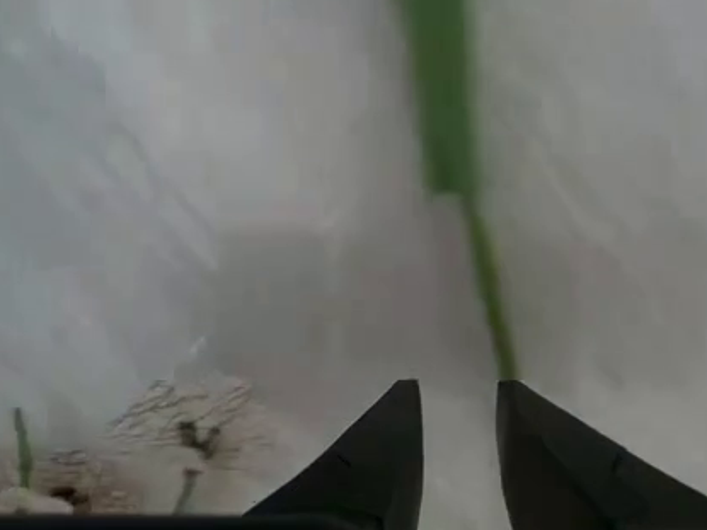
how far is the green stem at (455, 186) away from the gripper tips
approx. 4.3 centimeters
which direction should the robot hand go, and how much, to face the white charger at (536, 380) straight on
not visible
